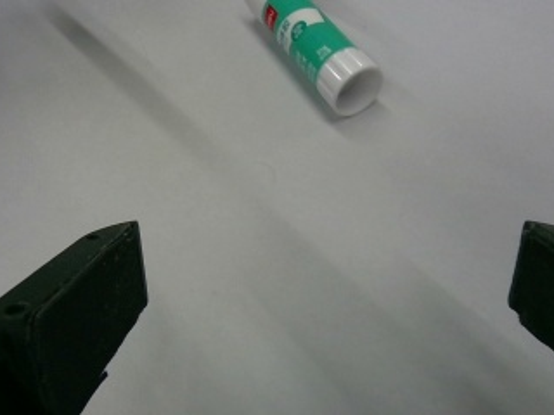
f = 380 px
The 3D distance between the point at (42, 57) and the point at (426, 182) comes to two hundred thirty-four millimetres.
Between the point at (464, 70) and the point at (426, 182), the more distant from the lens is the point at (464, 70).
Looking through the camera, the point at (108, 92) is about two hundred six millimetres away.
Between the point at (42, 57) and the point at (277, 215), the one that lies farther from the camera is the point at (42, 57).
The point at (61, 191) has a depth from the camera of one hundred seventy-seven millimetres.
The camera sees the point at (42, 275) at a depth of sixty-eight millimetres.
